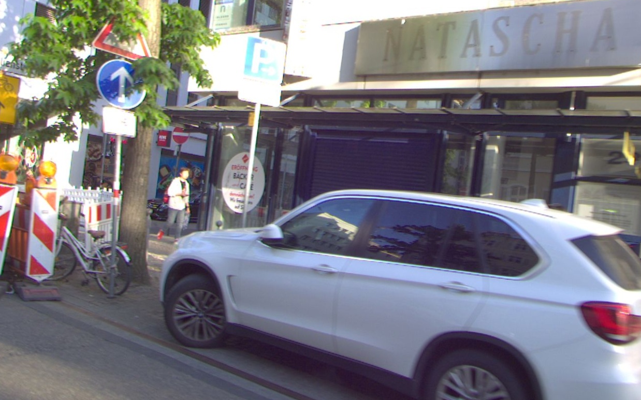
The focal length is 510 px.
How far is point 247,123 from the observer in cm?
1120

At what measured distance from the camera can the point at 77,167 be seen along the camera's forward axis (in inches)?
899

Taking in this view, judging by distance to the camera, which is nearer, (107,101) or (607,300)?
(607,300)

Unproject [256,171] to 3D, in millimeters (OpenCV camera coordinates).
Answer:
(-1457, -645, 12041)

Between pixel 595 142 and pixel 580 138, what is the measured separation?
1.14 metres

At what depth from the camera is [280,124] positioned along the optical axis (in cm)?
1074

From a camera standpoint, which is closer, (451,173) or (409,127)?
(409,127)

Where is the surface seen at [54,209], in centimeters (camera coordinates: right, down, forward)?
(-329, 11, 665)

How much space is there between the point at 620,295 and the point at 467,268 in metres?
0.99

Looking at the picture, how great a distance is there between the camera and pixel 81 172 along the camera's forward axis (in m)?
23.0

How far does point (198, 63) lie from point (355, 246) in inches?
240

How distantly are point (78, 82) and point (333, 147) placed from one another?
5.17m

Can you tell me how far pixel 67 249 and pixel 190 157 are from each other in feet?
69.1

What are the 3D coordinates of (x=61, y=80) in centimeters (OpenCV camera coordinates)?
(-339, -151, 710)

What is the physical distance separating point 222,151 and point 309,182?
2999 millimetres

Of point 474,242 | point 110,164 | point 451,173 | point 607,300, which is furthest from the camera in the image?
point 110,164

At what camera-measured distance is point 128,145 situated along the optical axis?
764 cm

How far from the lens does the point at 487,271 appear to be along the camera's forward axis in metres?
3.49

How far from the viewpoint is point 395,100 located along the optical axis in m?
10.3

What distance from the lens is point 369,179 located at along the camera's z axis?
34.1 feet

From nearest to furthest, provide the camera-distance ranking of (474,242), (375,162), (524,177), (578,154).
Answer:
(474,242) → (578,154) → (375,162) → (524,177)

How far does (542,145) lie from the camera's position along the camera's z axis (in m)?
12.0

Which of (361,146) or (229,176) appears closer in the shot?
(361,146)
